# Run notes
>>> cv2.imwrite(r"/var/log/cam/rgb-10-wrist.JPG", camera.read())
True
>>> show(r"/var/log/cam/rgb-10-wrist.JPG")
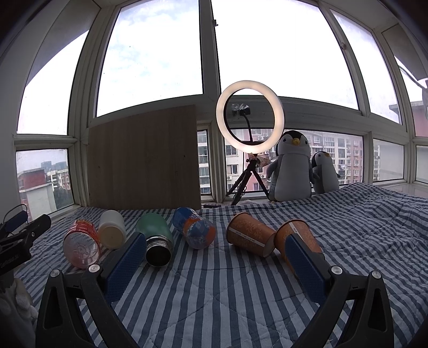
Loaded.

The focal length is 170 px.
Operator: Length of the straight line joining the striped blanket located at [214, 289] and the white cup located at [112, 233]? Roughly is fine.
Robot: 248 mm
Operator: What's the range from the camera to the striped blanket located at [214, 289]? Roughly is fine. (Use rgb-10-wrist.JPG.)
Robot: 205 mm
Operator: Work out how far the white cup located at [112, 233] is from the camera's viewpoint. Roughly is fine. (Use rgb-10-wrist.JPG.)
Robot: 302 mm
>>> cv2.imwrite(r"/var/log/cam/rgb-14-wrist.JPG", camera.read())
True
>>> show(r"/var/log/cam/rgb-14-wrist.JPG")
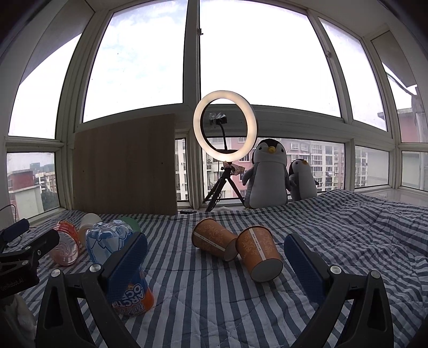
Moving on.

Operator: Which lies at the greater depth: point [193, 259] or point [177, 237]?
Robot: point [177, 237]
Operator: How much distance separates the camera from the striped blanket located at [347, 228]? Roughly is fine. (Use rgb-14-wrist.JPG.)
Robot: 328 mm
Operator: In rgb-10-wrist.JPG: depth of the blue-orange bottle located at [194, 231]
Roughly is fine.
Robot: 309 mm
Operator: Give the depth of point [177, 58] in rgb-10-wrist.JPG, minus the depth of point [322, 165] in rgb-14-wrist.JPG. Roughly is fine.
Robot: -171 mm
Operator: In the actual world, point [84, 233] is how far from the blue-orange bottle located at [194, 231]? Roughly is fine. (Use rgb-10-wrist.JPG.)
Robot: 216 mm
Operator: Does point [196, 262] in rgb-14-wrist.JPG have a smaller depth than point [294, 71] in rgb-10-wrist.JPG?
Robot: yes
